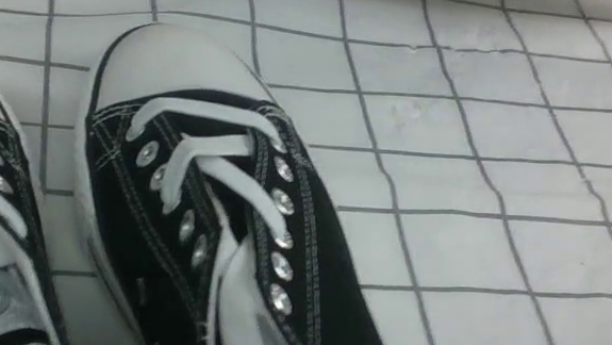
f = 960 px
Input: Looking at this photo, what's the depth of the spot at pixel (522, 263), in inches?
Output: Depth: 16.2 in.
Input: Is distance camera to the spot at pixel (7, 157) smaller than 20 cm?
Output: No.
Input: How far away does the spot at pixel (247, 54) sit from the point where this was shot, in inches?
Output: 18.8 in, roughly.
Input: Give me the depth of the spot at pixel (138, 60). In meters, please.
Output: Around 0.362 m.
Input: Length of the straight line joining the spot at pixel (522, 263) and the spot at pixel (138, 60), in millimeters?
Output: I get 179 mm.
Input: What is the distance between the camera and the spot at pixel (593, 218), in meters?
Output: Approximately 0.443 m.
